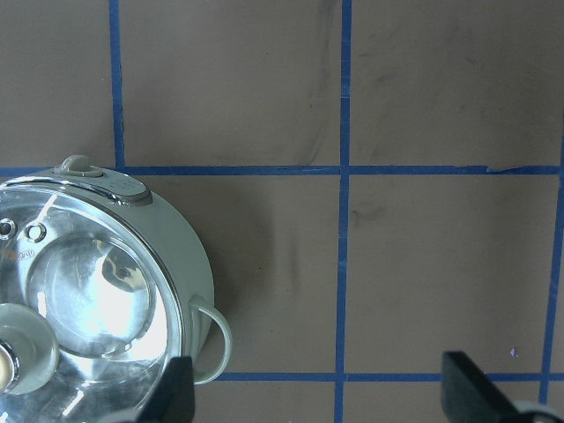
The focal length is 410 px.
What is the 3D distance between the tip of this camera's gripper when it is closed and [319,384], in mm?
344

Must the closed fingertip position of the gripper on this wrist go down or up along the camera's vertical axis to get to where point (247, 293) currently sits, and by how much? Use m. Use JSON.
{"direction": "down", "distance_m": 0.035}

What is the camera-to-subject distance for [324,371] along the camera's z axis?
469 millimetres

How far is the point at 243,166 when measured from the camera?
1.445ft

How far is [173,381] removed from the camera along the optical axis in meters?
0.126

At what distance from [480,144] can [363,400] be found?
31.8 cm

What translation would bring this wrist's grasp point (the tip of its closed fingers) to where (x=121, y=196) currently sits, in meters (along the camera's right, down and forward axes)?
(-0.148, -0.070, 0.176)

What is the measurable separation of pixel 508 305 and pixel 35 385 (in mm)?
461

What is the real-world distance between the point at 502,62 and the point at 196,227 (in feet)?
1.215

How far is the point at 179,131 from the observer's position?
17.18 inches

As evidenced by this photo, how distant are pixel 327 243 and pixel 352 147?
0.108m

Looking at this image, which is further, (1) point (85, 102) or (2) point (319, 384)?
(2) point (319, 384)

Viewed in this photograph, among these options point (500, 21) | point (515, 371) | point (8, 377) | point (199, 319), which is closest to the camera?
point (8, 377)

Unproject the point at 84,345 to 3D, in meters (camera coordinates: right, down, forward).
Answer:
(-0.184, 0.124, 0.367)

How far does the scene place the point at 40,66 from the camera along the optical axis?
42.8cm

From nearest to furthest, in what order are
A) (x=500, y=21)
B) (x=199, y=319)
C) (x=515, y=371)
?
(x=199, y=319) → (x=500, y=21) → (x=515, y=371)

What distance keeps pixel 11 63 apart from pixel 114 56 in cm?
11.1

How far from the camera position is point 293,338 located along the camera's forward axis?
464 mm

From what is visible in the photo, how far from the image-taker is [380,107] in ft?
1.415

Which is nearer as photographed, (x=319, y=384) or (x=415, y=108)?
(x=415, y=108)

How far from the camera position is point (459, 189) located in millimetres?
441

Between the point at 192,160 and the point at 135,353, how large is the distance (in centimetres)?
20.0

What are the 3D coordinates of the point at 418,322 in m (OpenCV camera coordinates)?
(0.148, 0.129, 0.460)

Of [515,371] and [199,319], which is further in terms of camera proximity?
[515,371]

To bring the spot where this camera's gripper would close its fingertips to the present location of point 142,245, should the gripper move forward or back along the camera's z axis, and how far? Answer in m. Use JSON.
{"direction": "forward", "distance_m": 0.155}

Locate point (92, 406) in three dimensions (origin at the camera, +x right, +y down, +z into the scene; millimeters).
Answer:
(-168, 171, 351)

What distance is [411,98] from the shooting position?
1.409 feet
